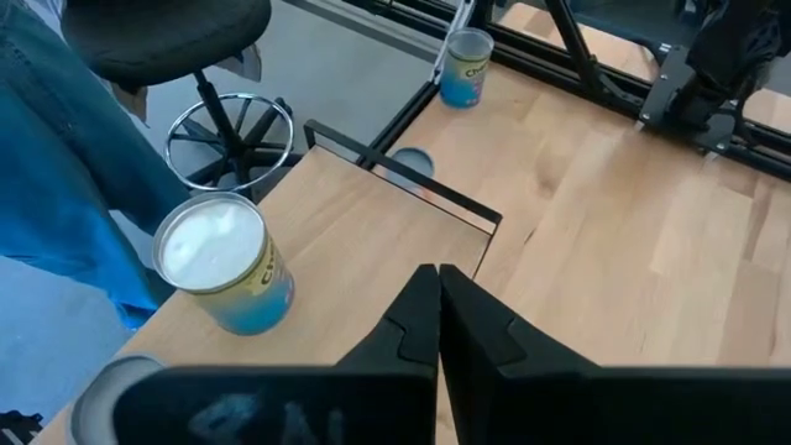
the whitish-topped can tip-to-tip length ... 0.109 m
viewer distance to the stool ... 1.358 m
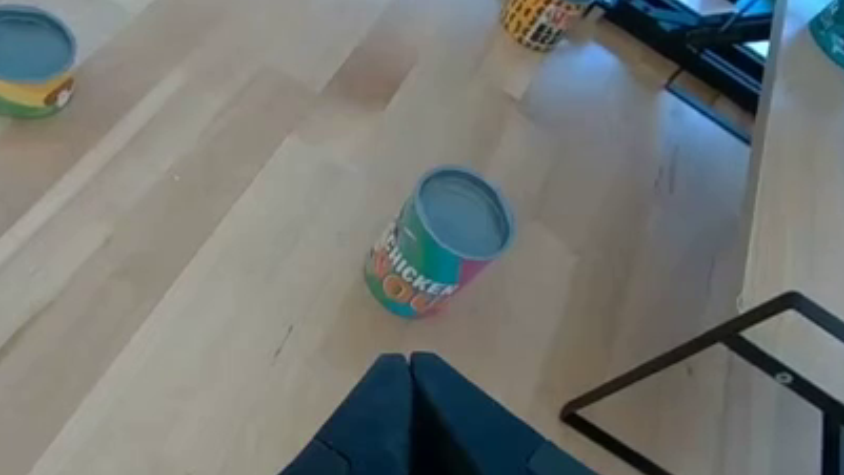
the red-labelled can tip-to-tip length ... 0.101 m
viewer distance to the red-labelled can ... 0.385 m
